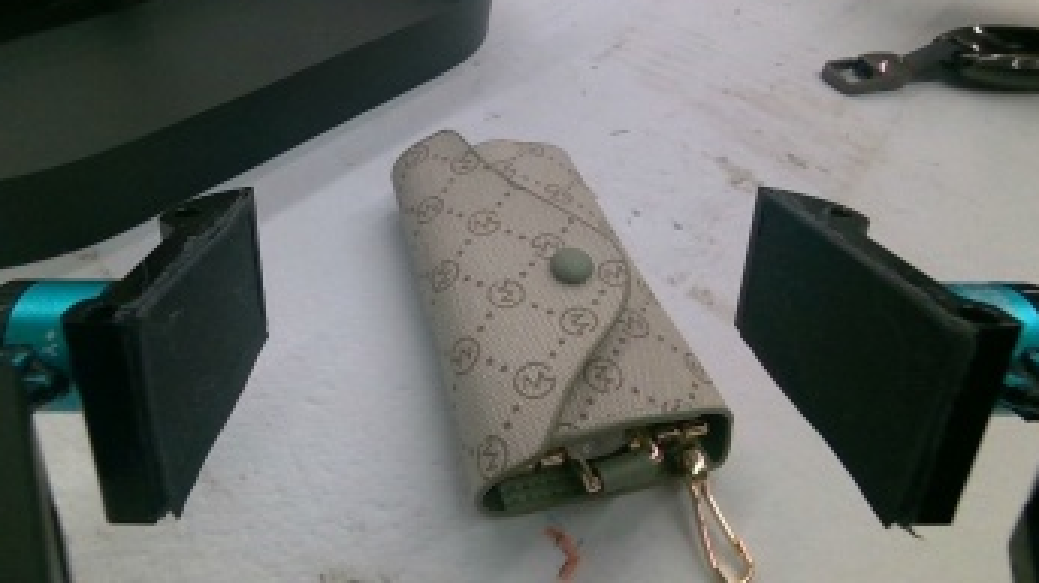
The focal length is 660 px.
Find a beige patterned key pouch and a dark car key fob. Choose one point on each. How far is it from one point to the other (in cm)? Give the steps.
Beige patterned key pouch: pixel (551, 318), depth ≈ 14.6 cm
Dark car key fob: pixel (1004, 55), depth ≈ 31.1 cm
Difference across the image ≈ 26.5 cm
Depth difference = 31.1 - 14.6 = 16.5 cm
Straight-line distance = sqrt(difference across the image^2 + depth difference^2) = sqrt(26.5^2 + 16.5^2) = 31.2 cm
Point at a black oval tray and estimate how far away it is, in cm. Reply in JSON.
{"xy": [179, 146], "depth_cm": 19.9}
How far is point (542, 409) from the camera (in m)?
0.132
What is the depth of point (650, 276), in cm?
20.0
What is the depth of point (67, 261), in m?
0.188
